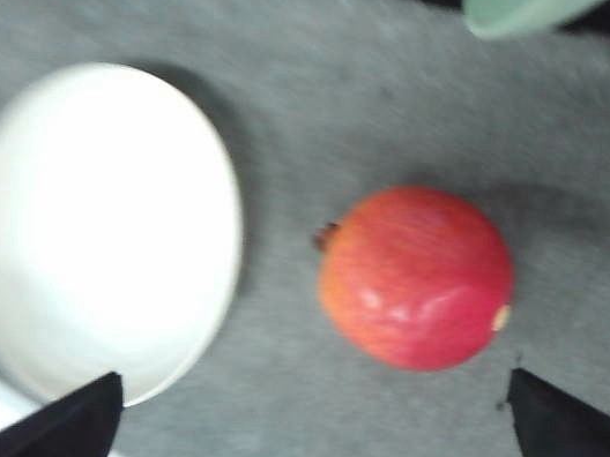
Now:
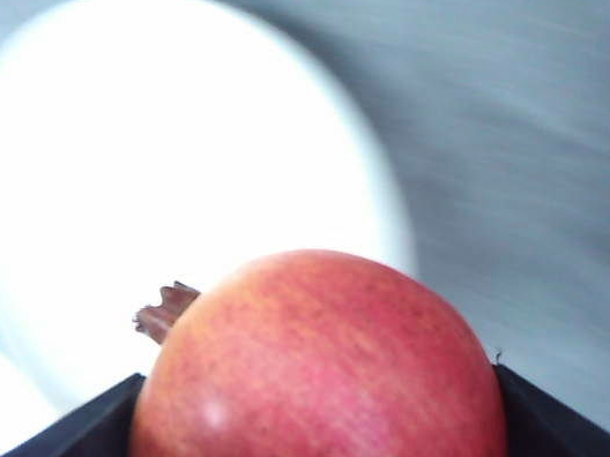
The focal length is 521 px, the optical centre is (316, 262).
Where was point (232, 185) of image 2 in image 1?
[144, 178]
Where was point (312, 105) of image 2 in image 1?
[174, 103]
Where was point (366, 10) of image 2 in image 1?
[200, 47]
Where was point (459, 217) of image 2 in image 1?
[285, 148]
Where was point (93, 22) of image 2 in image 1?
[40, 103]
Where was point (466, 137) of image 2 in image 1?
[274, 99]
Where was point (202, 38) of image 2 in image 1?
[105, 89]
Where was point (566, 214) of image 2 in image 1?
[343, 122]
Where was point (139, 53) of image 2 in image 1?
[71, 114]
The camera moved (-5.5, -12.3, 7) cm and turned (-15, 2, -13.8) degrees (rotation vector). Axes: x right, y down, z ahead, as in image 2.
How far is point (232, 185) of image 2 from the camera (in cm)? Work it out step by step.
Match in image 1: (144, 178)
Lens distortion: small
Corrected for the turn = (144, 178) rotated by (15, -2, 13.8) degrees = (152, -19)
Parallax in y = -19 - 185 = -204 px
Pixels from centre = -19 - 262 = -281 px
Depth = (focal length * move down - pixels from centre * move ahead) / parallax = (521 * (-12.3) - (-281) * 7) / (-204) = (-6408.3 - (-1967)) / (-204) = -4441.3 / (-204) = 21.8 cm
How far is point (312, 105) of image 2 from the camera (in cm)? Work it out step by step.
Match in image 1: (174, 103)
Lens distortion: small
Corrected for the turn = (174, 103) rotated by (15, -2, 13.8) degrees = (200, -103)
Parallax in y = -103 - 105 = -208 px
Pixels from centre = -103 - 262 = -365 px
Depth = (focal length * move down - pixels from centre * move ahead) / parallax = (521 * (-12.3) - (-365) * 7) / (-208) = (-6408.3 - (-2555)) / (-208) = -3853.3 / (-208) = 18.5 cm
